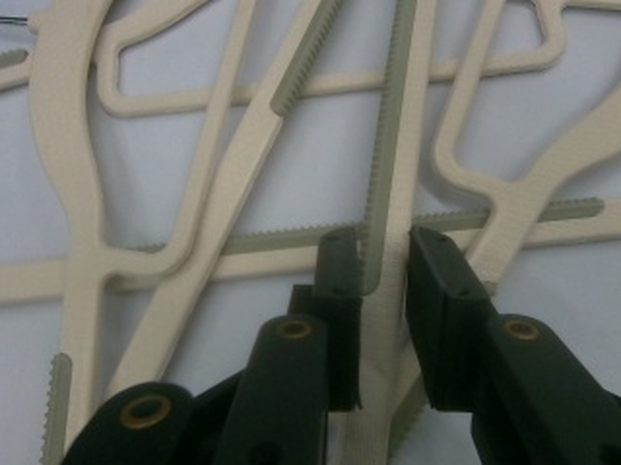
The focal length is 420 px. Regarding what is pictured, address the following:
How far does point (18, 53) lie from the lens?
0.495 ft

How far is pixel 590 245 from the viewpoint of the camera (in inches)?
4.60

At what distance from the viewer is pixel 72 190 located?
13.7cm

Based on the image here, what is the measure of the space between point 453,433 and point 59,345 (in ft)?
0.365

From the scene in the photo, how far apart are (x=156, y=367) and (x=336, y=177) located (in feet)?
0.245

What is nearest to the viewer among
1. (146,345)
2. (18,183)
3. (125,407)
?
(125,407)

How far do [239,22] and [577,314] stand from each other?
5.59 inches

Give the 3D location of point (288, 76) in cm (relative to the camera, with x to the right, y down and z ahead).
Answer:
(-0.7, -4.9, 13.2)

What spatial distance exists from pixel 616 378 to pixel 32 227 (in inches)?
6.93

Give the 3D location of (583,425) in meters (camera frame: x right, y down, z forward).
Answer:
(0.031, 0.022, 0.046)

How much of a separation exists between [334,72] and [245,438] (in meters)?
0.119

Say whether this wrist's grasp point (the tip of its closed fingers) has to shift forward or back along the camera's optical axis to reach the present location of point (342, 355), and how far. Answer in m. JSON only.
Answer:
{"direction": "back", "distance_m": 0.038}

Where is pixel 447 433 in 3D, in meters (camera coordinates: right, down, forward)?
(0.034, 0.050, 0.103)

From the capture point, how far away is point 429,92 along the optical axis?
0.133m

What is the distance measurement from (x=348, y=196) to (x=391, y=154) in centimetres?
2.9

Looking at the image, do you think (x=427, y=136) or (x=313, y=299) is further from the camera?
(x=427, y=136)

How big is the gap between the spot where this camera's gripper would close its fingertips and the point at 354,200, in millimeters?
23

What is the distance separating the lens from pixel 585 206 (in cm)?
11.7

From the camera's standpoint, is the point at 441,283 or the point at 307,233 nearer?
the point at 441,283

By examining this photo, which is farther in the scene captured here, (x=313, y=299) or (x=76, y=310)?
(x=76, y=310)

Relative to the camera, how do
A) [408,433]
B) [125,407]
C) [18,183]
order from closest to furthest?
1. [125,407]
2. [408,433]
3. [18,183]

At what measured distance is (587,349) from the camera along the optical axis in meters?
0.110

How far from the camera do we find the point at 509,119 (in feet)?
0.421

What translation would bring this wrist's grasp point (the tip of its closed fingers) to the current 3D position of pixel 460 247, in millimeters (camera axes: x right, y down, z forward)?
(26, -2, 7)

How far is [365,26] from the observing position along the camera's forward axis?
5.58 inches

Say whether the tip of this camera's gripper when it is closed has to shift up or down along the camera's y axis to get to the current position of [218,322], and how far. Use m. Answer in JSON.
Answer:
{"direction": "down", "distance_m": 0.019}

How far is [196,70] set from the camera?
0.144 meters
